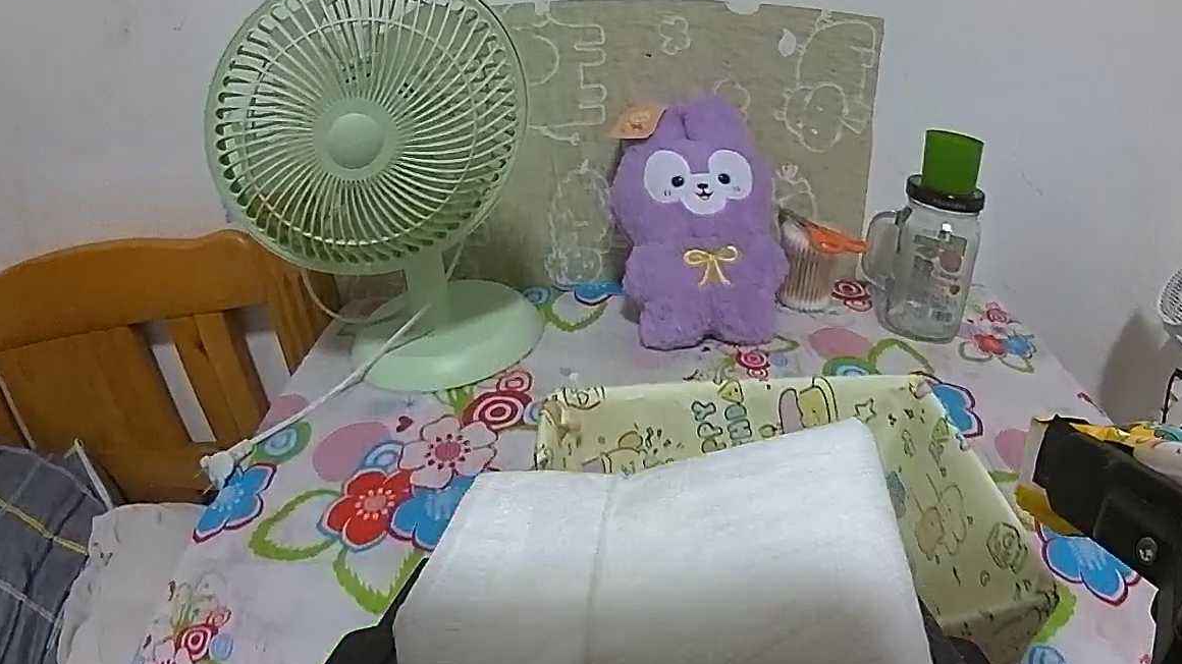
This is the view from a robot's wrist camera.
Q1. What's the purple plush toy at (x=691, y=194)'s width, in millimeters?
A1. approximately 122 mm

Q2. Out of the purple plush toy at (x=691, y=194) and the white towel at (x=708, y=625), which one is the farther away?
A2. the purple plush toy

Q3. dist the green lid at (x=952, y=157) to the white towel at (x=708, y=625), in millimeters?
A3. approximately 500 mm

